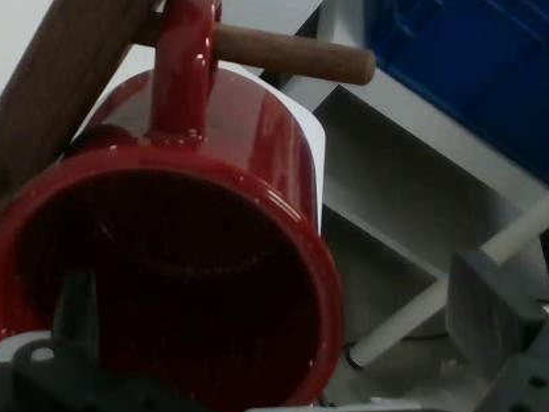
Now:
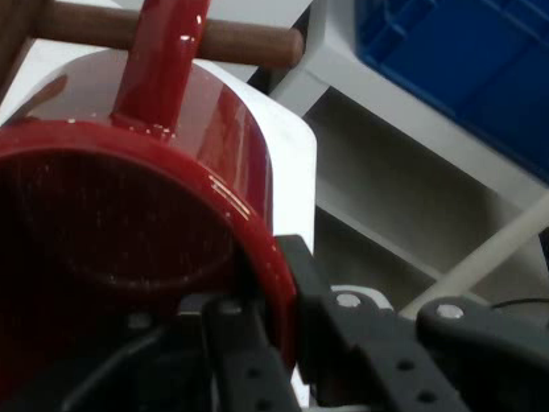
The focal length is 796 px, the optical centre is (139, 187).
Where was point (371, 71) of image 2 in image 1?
[379, 71]
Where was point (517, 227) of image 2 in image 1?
[519, 227]
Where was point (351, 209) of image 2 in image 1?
[355, 206]
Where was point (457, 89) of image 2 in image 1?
[462, 90]
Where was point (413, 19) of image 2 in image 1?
[421, 20]
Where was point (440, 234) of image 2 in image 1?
[442, 233]
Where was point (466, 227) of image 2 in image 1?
[468, 228]
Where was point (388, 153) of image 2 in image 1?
[393, 153]
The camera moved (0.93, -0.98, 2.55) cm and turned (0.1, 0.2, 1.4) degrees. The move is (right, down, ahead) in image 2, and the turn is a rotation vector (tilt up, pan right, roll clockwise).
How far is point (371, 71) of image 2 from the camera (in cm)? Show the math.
Match in image 1: (379, 71)
Lens distortion: small
Corrected for the turn = (379, 71) rotated by (-0.1, -0.2, -1.4) degrees = (373, 67)
Disparity in y = 67 - 71 = -4 px, too small to triangulate
Depth by eye ≈ 111.1 cm
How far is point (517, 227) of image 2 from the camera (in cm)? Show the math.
Match in image 1: (519, 227)
Lens distortion: small
Corrected for the turn = (519, 227) rotated by (-0.1, -0.2, -1.4) degrees = (517, 219)
Disparity in y = 219 - 227 = -8 px, too small to triangulate
Depth by eye ≈ 120.2 cm
